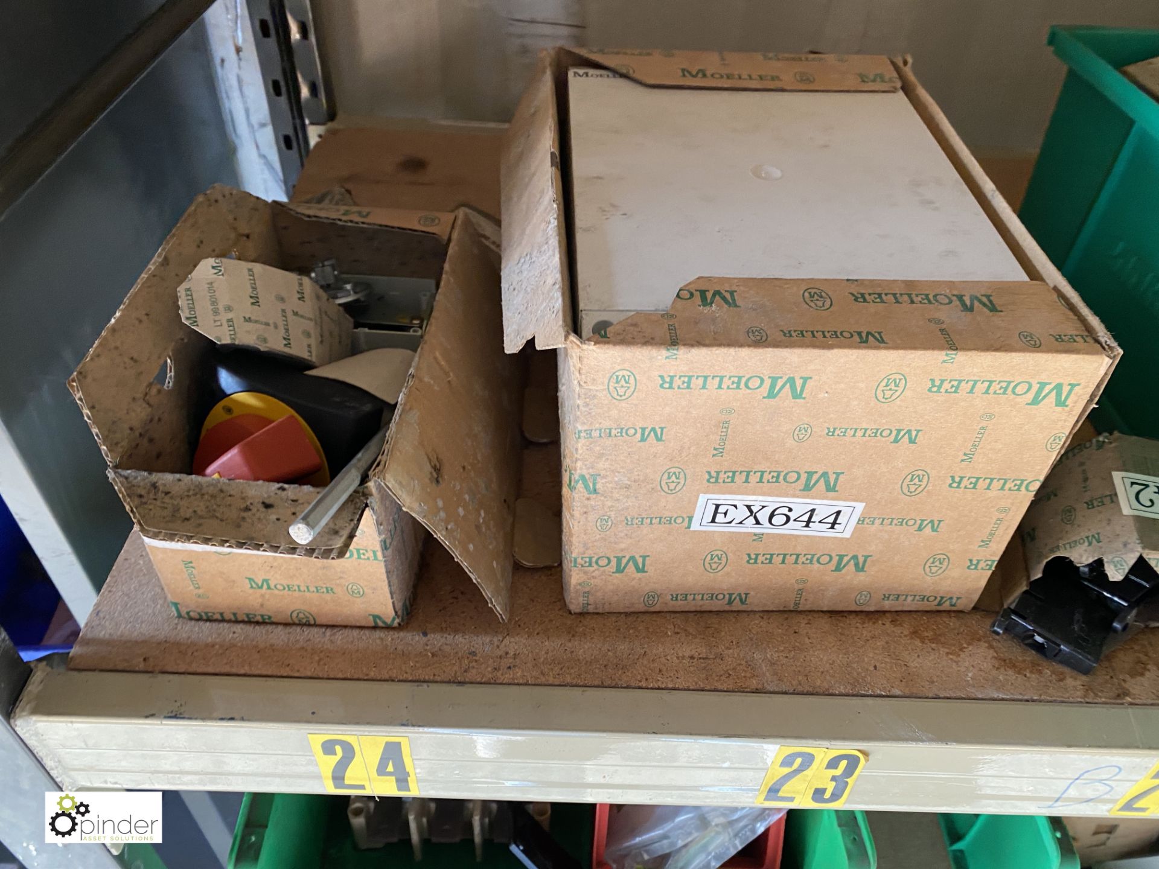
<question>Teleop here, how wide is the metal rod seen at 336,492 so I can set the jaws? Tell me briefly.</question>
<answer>Somewhere near 1.0 cm.</answer>
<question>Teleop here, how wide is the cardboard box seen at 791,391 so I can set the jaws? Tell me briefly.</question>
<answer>Somewhere near 25.4 cm.</answer>
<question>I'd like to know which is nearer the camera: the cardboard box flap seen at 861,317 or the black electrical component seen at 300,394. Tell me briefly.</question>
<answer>The cardboard box flap, I think.</answer>
